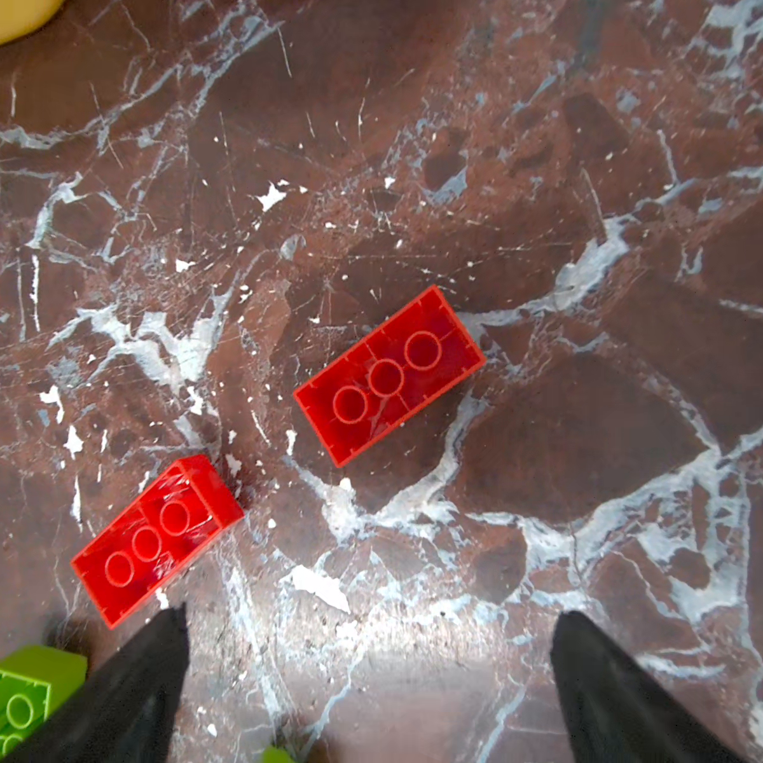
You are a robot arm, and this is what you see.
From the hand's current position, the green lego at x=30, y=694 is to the left.
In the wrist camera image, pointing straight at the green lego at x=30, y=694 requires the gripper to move down.
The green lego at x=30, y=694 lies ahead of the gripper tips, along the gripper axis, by 4.8 centimeters.
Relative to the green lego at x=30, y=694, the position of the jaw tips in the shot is higher.
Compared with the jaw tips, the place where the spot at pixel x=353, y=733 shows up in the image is lower.
